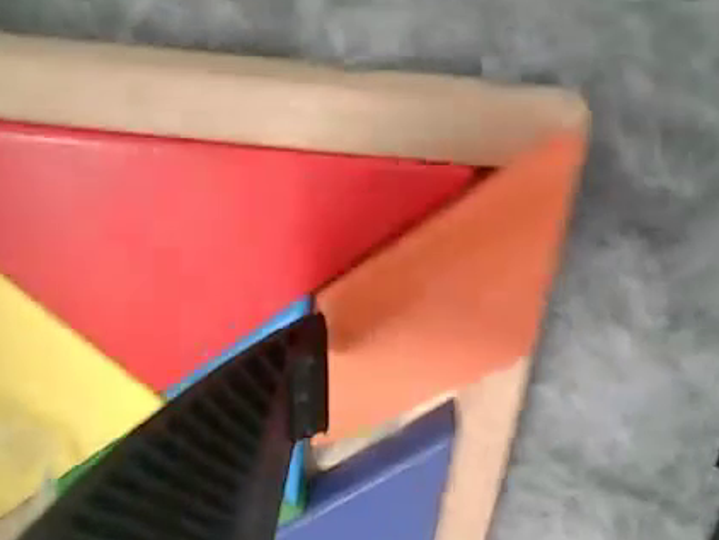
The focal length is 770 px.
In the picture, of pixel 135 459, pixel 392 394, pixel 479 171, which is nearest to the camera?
pixel 135 459

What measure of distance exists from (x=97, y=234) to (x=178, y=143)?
2.2 centimetres

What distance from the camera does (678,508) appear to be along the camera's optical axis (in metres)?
0.163

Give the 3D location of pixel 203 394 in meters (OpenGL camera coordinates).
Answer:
(-0.021, -0.017, -0.106)

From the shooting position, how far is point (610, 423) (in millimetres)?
151

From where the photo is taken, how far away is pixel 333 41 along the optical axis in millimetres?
111

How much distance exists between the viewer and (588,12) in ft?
0.353

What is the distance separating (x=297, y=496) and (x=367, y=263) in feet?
0.195

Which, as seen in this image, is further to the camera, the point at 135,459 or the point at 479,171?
the point at 479,171

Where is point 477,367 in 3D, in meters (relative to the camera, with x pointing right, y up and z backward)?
(0.020, -0.016, -0.131)

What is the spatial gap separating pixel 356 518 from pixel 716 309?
0.263 feet

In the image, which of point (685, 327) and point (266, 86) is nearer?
point (266, 86)

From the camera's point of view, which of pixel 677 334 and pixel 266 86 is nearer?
pixel 266 86

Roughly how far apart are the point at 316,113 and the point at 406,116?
0.013 m

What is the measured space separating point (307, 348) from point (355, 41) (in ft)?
0.152

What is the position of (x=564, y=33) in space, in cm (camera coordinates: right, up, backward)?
(3.0, 3.4, -10.9)

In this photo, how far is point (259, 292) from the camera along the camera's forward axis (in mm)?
128

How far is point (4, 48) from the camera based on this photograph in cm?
11.0

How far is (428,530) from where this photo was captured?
6.29 inches

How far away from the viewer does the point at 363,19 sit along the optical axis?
0.110 m

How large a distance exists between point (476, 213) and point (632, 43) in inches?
1.33

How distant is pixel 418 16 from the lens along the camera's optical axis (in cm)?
10.9

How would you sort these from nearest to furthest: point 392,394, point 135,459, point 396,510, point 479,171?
point 135,459
point 479,171
point 392,394
point 396,510
